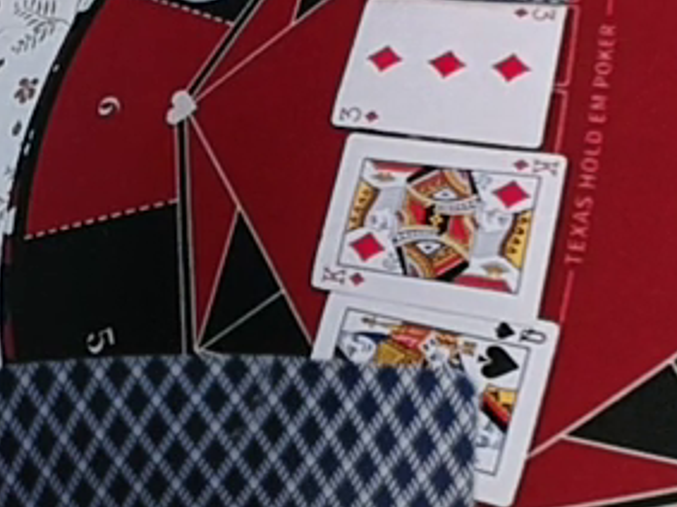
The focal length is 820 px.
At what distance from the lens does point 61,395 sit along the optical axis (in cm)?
7.0

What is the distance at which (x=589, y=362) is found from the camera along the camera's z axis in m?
0.255

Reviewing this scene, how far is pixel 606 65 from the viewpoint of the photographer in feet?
0.930

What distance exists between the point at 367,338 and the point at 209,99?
13.4 cm

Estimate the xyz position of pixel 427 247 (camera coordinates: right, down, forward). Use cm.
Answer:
(3.1, -0.2, 28.6)

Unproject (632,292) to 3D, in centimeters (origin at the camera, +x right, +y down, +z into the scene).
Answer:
(9.7, 1.2, 25.7)

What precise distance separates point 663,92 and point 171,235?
0.203 meters

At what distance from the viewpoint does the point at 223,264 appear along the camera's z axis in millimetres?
320

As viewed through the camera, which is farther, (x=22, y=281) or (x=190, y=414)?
(x=22, y=281)

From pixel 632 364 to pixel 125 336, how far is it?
20.0cm

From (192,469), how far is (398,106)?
0.835 feet

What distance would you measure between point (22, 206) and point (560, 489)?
0.912 ft

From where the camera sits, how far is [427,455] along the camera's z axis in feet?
0.238

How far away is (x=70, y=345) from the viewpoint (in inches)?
13.35

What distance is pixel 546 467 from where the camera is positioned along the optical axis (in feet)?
0.819

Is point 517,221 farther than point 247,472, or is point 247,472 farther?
point 517,221

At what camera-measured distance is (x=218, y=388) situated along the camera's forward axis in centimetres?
7.1

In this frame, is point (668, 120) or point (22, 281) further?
point (22, 281)

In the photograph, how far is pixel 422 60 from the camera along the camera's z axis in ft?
1.021

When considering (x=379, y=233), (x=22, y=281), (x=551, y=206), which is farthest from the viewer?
(x=22, y=281)

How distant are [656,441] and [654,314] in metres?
0.040

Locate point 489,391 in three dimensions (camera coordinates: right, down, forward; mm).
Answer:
(50, 44, 264)

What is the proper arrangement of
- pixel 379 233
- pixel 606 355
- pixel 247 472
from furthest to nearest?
pixel 379 233 → pixel 606 355 → pixel 247 472
